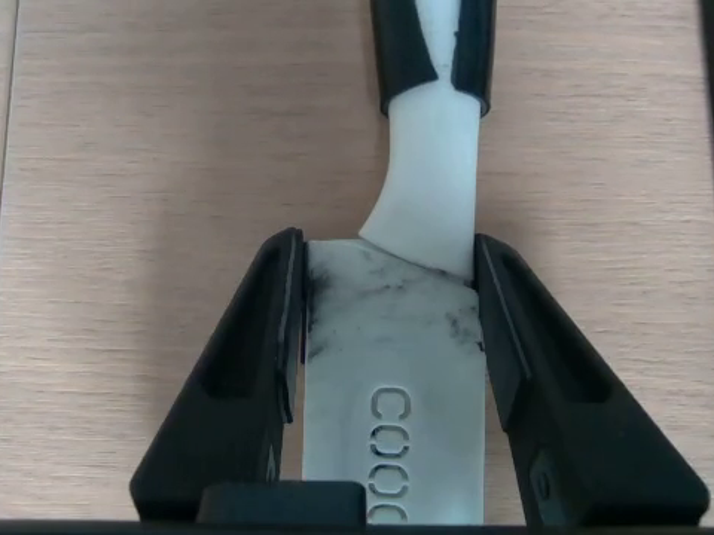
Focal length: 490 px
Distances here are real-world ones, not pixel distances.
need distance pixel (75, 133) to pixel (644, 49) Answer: It comes to 146 millimeters.
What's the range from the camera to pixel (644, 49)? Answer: It's about 123 millimeters away.
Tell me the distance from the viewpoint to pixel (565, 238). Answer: That's 120 millimeters.
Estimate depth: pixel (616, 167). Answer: Around 121 millimeters.
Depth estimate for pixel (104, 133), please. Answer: Roughly 122 millimeters from the viewpoint.
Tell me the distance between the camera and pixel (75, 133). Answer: Approximately 122 millimeters.
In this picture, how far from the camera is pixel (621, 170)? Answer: It's about 121 millimeters away.
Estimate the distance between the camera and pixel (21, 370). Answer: I'd say 120 millimeters.
